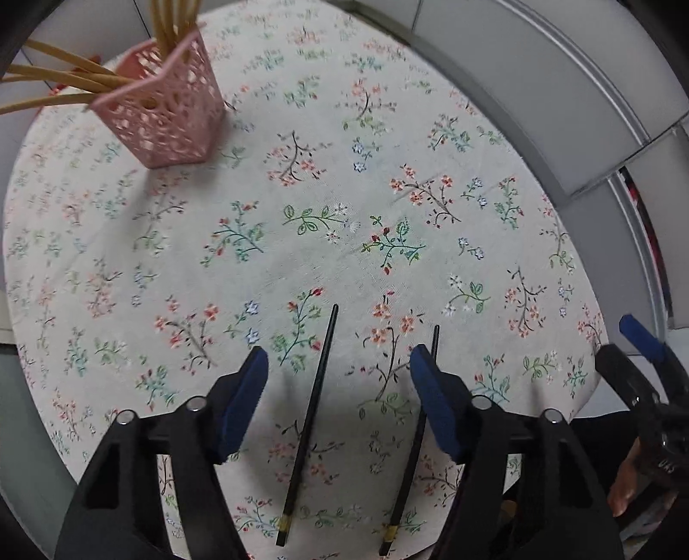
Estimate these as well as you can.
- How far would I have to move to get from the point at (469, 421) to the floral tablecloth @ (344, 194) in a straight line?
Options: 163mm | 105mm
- 163mm
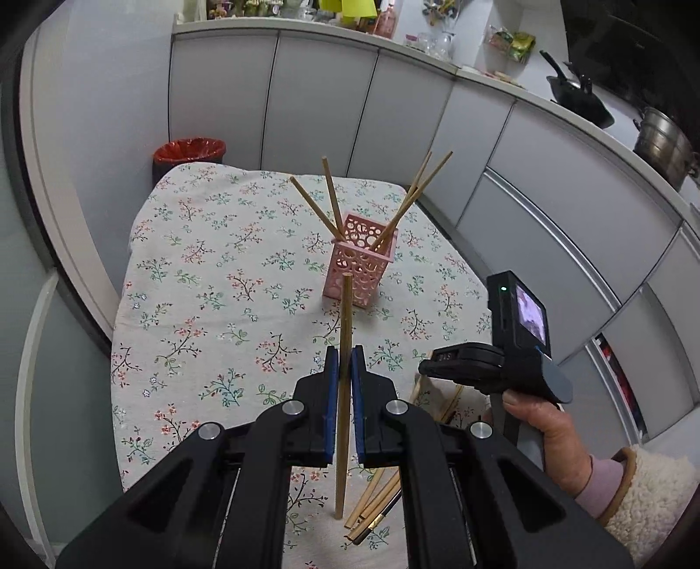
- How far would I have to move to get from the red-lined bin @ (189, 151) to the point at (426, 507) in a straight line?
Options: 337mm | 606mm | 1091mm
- 1091mm
